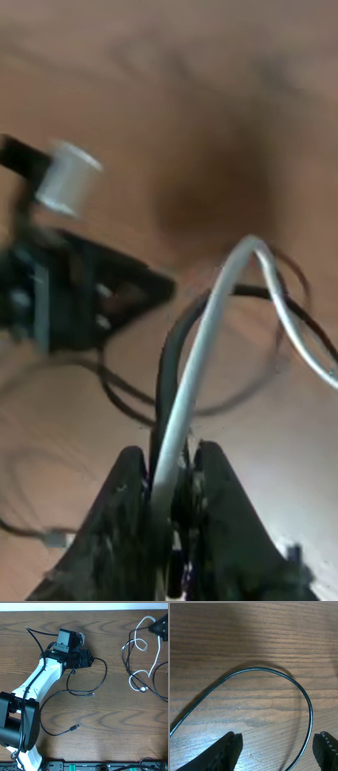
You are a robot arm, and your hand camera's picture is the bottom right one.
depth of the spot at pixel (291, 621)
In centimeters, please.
21.1cm, roughly.
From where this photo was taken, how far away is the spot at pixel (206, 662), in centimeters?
17.5cm.
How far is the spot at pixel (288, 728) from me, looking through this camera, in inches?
8.2in, roughly.
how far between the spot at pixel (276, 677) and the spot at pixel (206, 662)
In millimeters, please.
Roughly 87mm in a straight line.
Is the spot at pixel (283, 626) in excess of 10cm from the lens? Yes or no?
Yes
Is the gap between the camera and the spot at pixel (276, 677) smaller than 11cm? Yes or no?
No
